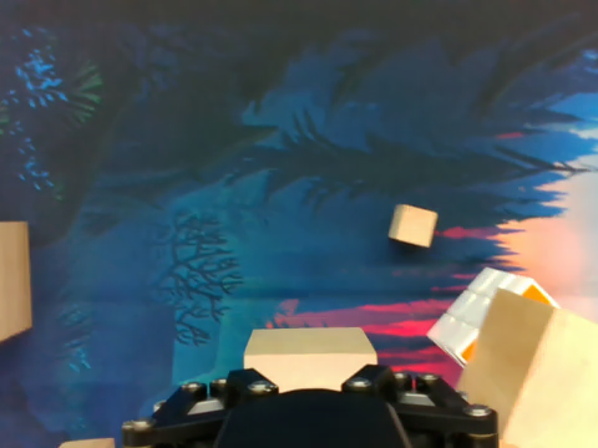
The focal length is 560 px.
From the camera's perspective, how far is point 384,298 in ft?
1.104

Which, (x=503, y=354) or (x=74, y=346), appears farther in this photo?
(x=74, y=346)

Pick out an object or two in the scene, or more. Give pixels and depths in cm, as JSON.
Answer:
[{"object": "held block", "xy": [309, 356], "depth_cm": 24.6}]

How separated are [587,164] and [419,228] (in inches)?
4.61

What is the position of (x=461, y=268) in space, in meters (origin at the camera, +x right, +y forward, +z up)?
(0.099, 0.338, -0.027)

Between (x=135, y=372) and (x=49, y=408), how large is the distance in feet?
0.173

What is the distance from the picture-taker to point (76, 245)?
32.9 cm

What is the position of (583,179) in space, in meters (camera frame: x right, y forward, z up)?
(0.174, 0.341, 0.027)

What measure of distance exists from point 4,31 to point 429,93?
0.246m

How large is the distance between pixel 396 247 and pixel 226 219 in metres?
0.103

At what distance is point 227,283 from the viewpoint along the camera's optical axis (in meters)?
0.333

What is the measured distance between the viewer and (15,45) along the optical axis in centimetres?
32.5

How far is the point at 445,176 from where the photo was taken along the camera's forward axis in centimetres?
33.7

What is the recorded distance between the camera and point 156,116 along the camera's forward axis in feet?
1.079

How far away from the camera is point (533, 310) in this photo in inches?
9.39

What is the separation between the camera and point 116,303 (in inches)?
13.00

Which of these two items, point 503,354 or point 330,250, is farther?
point 330,250

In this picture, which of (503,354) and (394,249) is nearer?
(503,354)
